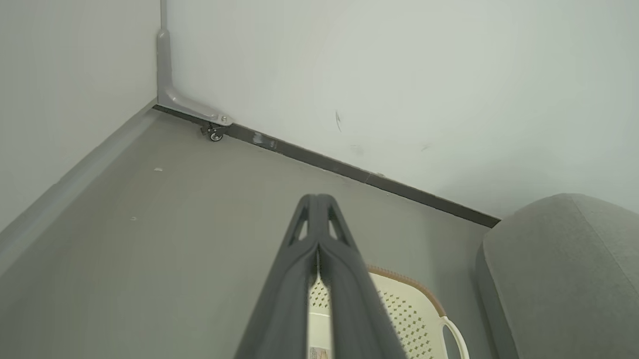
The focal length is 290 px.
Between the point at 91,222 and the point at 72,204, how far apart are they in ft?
0.220

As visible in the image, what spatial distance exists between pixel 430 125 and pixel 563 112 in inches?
13.46

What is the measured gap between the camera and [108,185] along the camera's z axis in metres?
0.659

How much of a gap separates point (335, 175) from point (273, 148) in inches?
8.84

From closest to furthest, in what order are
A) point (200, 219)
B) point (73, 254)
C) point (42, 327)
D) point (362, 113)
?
point (42, 327) → point (73, 254) → point (200, 219) → point (362, 113)

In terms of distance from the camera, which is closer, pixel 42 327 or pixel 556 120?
pixel 42 327

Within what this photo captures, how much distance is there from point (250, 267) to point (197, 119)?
0.529 metres

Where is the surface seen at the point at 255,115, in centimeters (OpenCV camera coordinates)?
(-20.1, -20.0, 88.8)

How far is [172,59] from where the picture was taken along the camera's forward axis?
2.662 feet

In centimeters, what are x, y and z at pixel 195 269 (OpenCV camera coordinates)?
(-25.7, 18.8, 58.5)

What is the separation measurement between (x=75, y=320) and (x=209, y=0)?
738 millimetres

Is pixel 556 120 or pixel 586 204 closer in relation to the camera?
pixel 586 204

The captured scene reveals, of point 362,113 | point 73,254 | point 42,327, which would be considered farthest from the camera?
point 362,113

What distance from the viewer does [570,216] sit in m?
0.569

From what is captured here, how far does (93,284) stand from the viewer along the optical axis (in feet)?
1.646

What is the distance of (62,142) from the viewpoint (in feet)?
1.767

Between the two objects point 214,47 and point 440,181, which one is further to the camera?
point 440,181

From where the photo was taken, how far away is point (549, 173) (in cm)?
85.1

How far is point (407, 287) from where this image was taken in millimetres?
523

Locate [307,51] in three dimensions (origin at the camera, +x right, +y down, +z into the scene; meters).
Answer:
(-0.031, -0.335, 0.743)

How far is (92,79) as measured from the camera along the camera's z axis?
1.865ft

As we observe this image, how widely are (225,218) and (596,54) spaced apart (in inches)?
38.03

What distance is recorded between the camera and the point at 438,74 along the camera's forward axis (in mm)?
724
